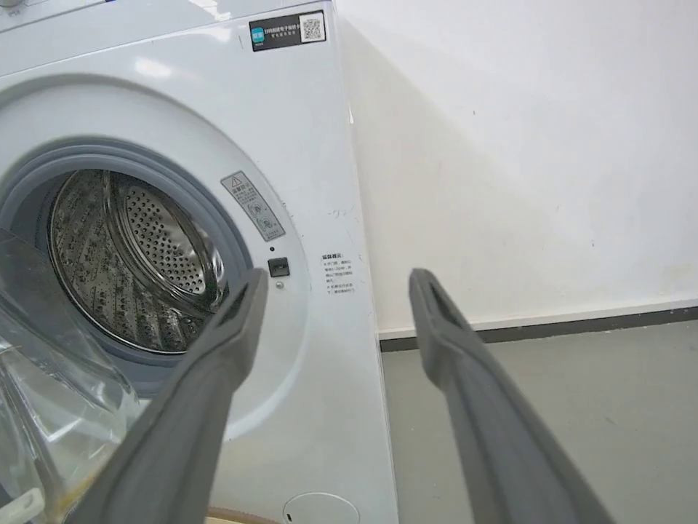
Depth estimate for the spot at pixel <638, 348>, please. Give it in m. A rough figure will do.
0.89

Would you say the spot at pixel <585, 271> lies more than 2 meters from where the camera is? (yes/no)
no

So which is further, the spot at pixel <322, 140> or the spot at pixel <502, 228>?
spot at pixel <502, 228>

How long would a straight line from the spot at pixel <585, 271> to the spot at pixel <470, 279> be? Give it in m. A rough figure will do.
0.28

For my depth test, please say which of the spot at pixel <306, 477> and the spot at pixel <470, 279> is the farther object.
spot at pixel <470, 279>

